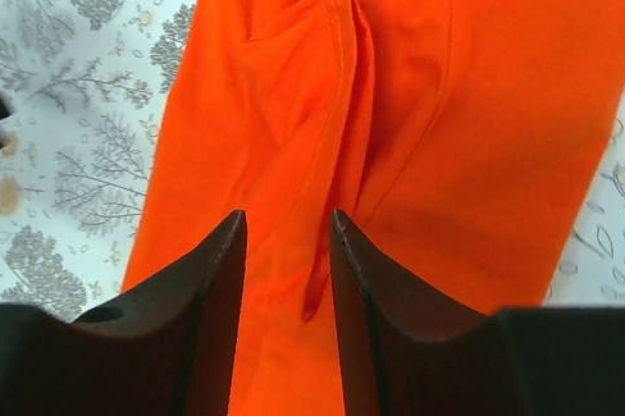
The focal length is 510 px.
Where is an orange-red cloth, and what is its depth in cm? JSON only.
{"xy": [420, 30], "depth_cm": 21.9}
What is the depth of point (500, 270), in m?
0.20
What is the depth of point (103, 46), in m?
0.33
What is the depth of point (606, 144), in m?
0.19
